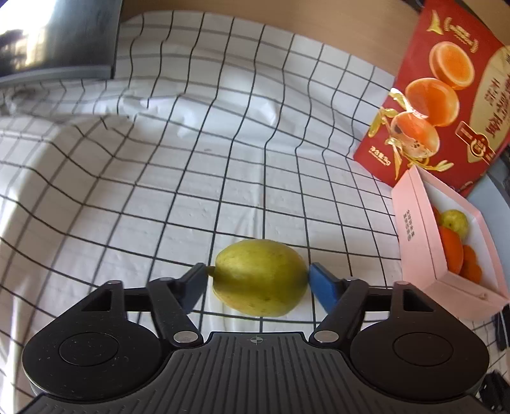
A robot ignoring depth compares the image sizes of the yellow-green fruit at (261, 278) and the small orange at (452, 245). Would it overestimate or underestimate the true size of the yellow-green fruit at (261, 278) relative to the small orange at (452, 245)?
overestimate
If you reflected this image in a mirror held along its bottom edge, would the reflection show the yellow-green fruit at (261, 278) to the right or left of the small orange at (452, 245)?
left
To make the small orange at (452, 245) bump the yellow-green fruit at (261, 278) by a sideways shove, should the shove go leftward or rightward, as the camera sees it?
leftward
